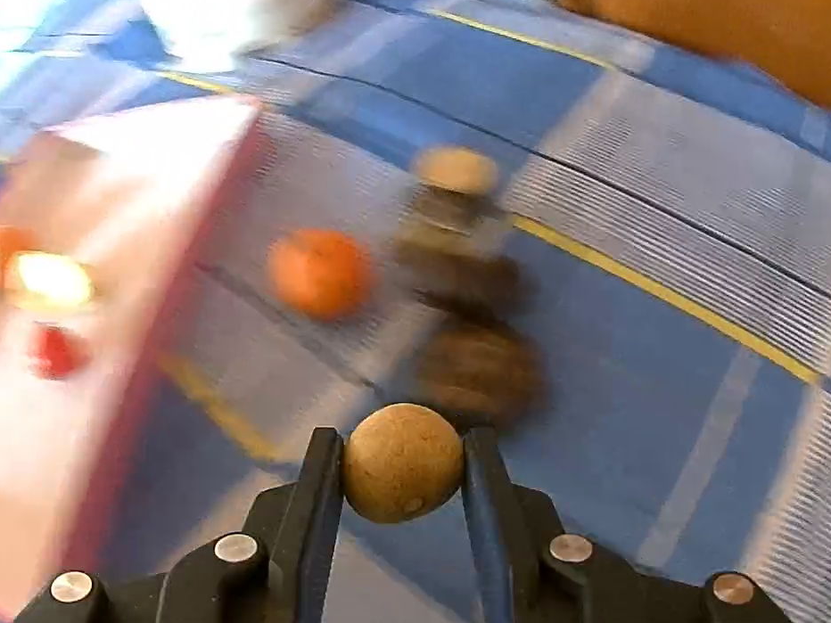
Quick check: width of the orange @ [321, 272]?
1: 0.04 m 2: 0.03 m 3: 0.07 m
1
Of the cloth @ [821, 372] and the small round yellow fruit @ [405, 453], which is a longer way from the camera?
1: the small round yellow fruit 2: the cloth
2
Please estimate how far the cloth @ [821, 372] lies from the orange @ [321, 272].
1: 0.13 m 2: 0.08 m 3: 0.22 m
3
